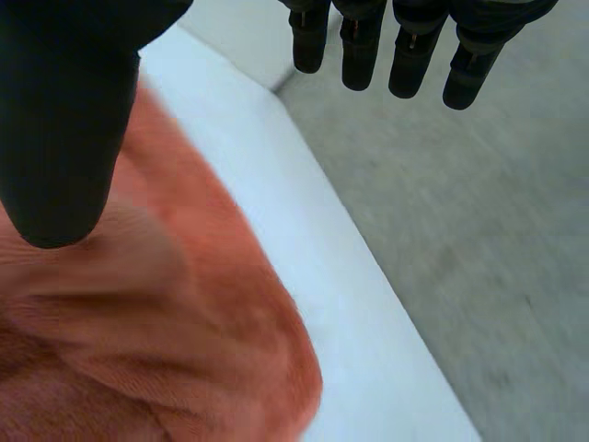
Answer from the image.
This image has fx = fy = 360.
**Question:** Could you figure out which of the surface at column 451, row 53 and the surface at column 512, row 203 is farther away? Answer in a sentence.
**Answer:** The surface at column 451, row 53 is the farther one.

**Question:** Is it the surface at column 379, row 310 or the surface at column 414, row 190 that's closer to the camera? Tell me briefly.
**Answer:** Closer: the surface at column 379, row 310

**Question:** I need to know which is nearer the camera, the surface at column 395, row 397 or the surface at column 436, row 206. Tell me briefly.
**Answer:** The surface at column 395, row 397, I think.

